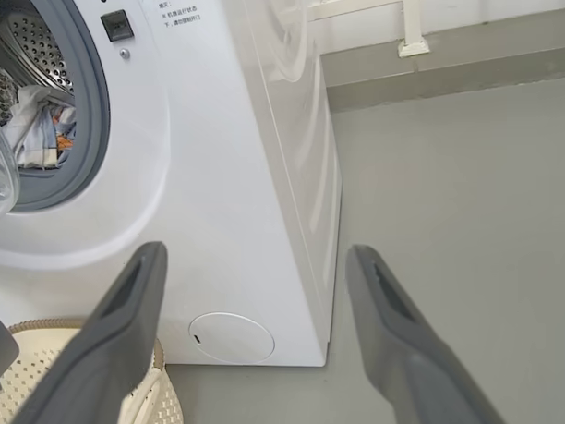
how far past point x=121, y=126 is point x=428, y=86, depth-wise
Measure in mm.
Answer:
610
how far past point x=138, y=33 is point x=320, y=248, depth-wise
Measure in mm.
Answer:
227
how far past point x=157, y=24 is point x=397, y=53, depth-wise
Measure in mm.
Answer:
760
